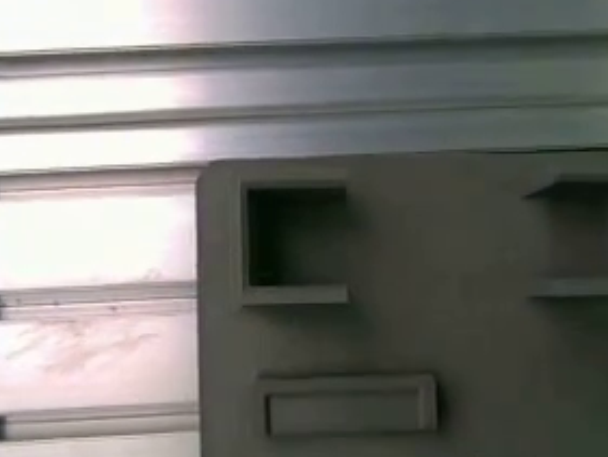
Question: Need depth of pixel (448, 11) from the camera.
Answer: about 294 millimetres

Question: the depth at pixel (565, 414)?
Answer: about 279 millimetres

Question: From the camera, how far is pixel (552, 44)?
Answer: about 294 millimetres

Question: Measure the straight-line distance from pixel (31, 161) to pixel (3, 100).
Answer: about 23 millimetres

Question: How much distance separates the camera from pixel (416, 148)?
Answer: about 291 millimetres

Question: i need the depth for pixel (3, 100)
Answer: about 293 millimetres

